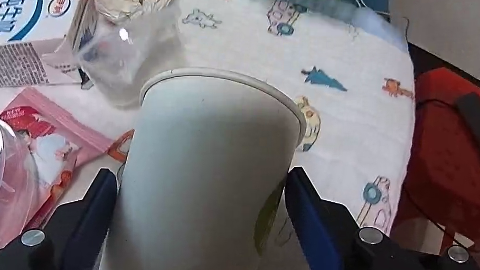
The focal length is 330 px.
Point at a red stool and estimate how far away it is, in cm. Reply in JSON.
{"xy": [463, 154], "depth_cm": 38.4}
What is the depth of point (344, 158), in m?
0.171
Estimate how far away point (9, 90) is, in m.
0.199
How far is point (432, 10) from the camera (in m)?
0.873
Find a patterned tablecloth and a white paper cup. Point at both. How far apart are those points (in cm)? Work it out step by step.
Patterned tablecloth: at (252, 48), depth ≈ 22.4 cm
White paper cup: at (200, 186), depth ≈ 9.3 cm
Difference in the image plane ≈ 6.9 cm
Depth difference = 22.4 - 9.3 = 13.1 cm
Total distance = √(difference in the image plane² + depth difference²) = √(6.9² + 13.1²) = 14.8 cm
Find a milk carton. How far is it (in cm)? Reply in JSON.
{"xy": [19, 33], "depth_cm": 17.4}
